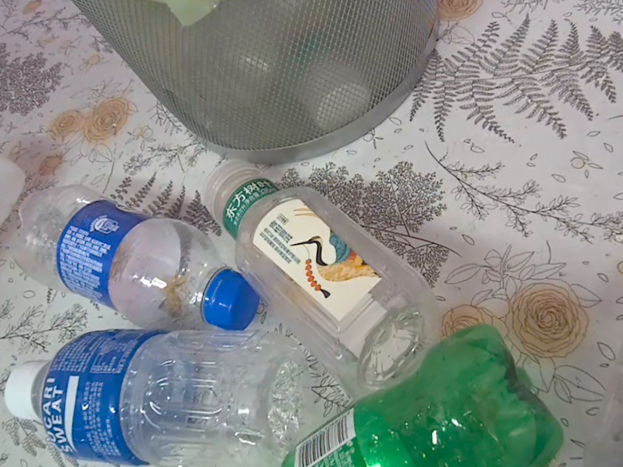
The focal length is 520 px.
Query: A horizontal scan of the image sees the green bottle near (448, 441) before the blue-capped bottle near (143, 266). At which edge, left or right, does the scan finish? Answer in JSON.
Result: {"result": "left"}
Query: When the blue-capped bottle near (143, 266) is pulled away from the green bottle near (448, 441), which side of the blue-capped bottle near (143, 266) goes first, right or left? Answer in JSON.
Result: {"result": "left"}
